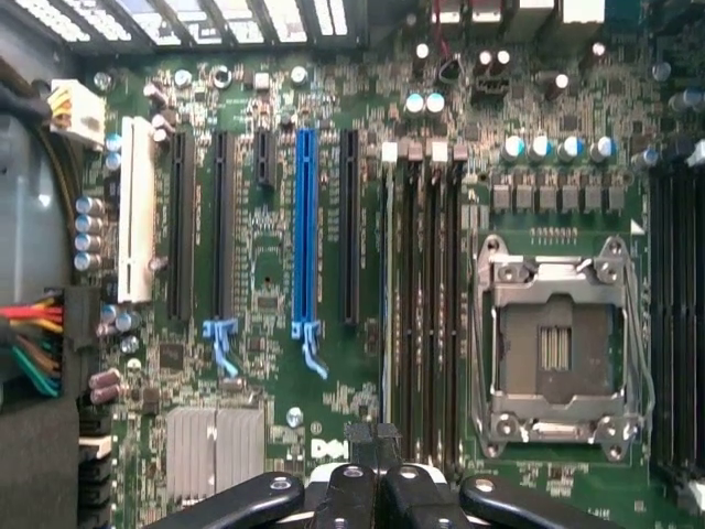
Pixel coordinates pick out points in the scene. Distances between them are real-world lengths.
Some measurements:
Operator: How far is point x=41, y=290 to point x=533, y=379?
Robot: 23.2 cm
Operator: Distance from point x=26, y=334 to point x=357, y=250?
Robot: 14.4 cm
Operator: What depth would a depth sensor at the camera report for point x=447, y=460?
Robot: 20.0 cm
Operator: distance camera point x=533, y=379
Robot: 19.9 cm
